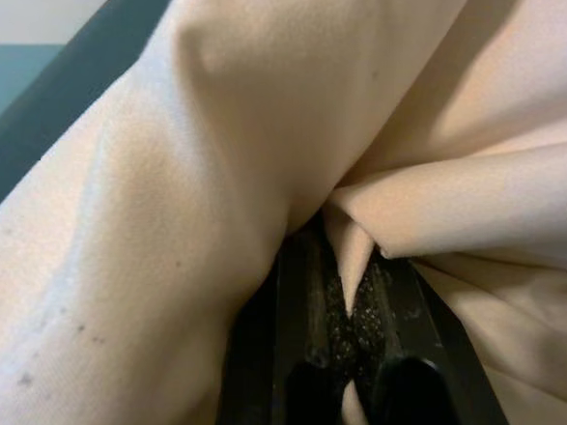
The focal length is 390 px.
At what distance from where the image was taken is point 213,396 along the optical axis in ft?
0.203

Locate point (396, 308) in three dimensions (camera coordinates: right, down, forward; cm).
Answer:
(1.8, 1.5, 6.3)

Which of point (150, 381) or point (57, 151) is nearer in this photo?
point (150, 381)

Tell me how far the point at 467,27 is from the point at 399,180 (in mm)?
30

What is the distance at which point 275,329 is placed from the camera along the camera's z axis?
61 mm

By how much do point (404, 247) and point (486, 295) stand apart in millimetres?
33

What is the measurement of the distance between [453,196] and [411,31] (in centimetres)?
2.7

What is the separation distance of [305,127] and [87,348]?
0.045 meters

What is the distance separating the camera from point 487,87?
0.068 meters

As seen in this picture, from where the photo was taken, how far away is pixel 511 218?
6.1cm

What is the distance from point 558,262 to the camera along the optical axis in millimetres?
75

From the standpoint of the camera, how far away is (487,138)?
0.226ft

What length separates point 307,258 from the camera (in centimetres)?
7.2

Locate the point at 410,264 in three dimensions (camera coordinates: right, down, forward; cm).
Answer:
(2.3, 0.9, 7.1)

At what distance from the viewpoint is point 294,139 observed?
62mm

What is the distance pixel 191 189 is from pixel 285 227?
0.021 metres

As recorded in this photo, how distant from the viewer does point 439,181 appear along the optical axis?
65mm

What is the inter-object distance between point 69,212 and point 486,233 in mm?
68

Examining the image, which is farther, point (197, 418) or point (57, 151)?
point (57, 151)

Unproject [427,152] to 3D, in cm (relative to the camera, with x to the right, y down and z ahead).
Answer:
(2.7, -1.1, 7.2)
